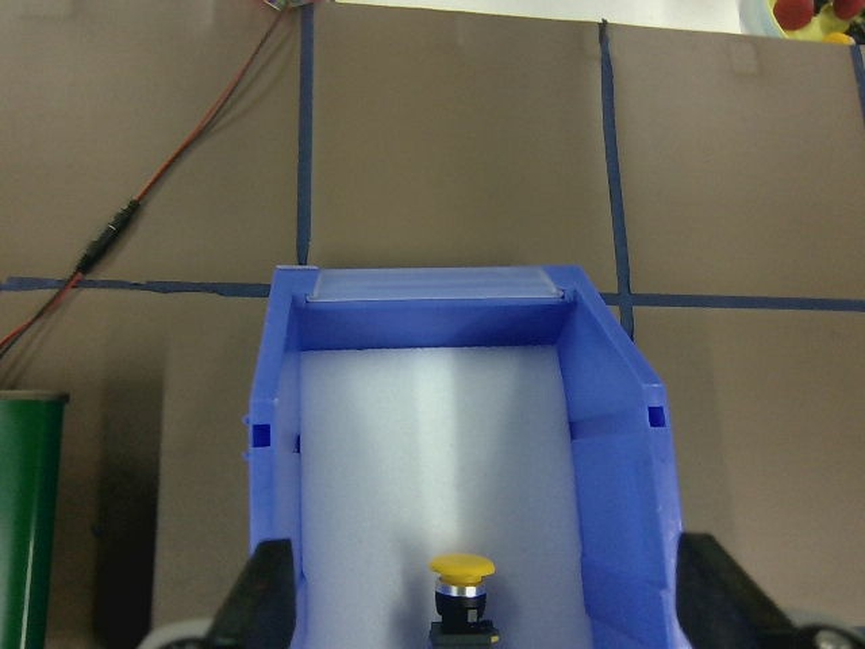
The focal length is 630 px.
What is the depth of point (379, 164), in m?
0.470
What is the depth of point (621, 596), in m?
0.339
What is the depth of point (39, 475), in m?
0.333
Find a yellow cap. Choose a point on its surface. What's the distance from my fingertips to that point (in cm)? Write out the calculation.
Where the fingertips would meet: pixel (481, 550), depth ≈ 16.0 cm
Yellow cap: pixel (457, 568), depth ≈ 35.5 cm
Ahead = object depth - fingertip depth = 35.5 - 16.0 = 19.5 cm
Right of the fingertips ≈ 0.1 cm
Down from the fingertips ≈ 8.0 cm
Distance = sqrt(ahead^2 + right^2 + down^2) = sqrt(19.5^2 + 0.1^2 + 8.0^2) = 21.1 cm
